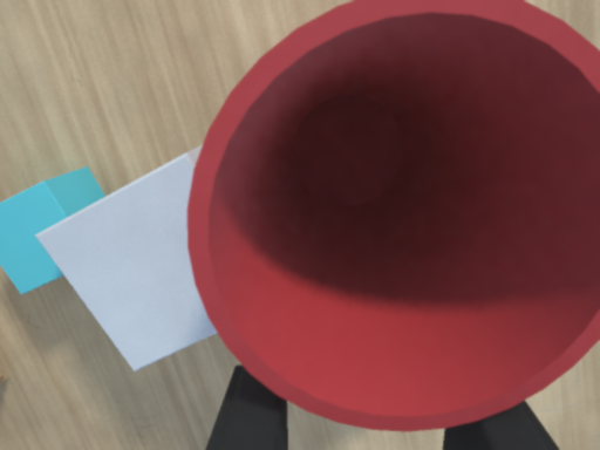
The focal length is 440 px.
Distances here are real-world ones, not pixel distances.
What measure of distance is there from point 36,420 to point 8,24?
0.17 metres

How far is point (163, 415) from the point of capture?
19.5cm

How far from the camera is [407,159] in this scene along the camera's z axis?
152mm

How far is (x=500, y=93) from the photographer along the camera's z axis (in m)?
0.08

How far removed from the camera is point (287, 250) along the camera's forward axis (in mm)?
105

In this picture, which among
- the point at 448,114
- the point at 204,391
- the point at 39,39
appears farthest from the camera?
the point at 204,391

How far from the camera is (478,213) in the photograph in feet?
0.33

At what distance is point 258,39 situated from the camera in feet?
0.49

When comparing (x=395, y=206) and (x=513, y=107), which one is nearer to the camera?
(x=513, y=107)

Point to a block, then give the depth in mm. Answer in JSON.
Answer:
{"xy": [136, 264], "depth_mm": 121}

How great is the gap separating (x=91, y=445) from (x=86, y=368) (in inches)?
1.63

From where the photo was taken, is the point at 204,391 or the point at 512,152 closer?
the point at 512,152

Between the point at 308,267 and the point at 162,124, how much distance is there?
0.09 metres

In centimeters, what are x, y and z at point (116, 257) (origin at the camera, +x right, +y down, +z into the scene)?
(-5.1, 0.9, 12.1)

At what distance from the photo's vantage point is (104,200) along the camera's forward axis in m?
0.12

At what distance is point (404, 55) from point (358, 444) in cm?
17.8

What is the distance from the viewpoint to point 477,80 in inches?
3.09

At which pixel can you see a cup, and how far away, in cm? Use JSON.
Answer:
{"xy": [406, 211], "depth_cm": 13.7}

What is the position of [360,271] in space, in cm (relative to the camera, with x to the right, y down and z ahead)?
(1.6, 1.2, 11.5)
